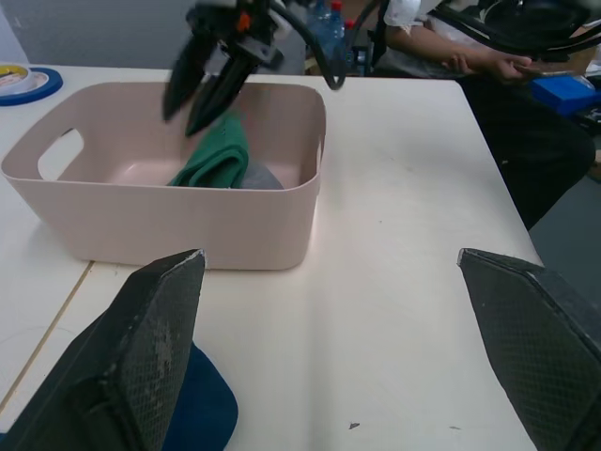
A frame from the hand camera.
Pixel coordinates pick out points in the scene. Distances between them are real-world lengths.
How far off is pixel x=341, y=331 from pixel x=162, y=262? -> I get 205 mm.
How much further from the lens than pixel x=162, y=262 is pixel x=341, y=331? -> Close to 184 mm.
From this vantage point, how far off is pixel x=212, y=431? -> That's 211 mm.
What is the distance between the camera and pixel x=147, y=347? -> Looks like 63 mm.
Say how far pixel x=49, y=140 is from pixel x=212, y=431. -> I'd say 246 mm.
Of pixel x=496, y=330 and pixel x=49, y=140, which has the smaller depth? -> Pixel x=496, y=330 is closer.
How far is pixel x=241, y=157 from pixel x=147, y=347? -> Around 247 mm.
What's the camera's distance to pixel x=241, y=157? -> 298 mm or so.
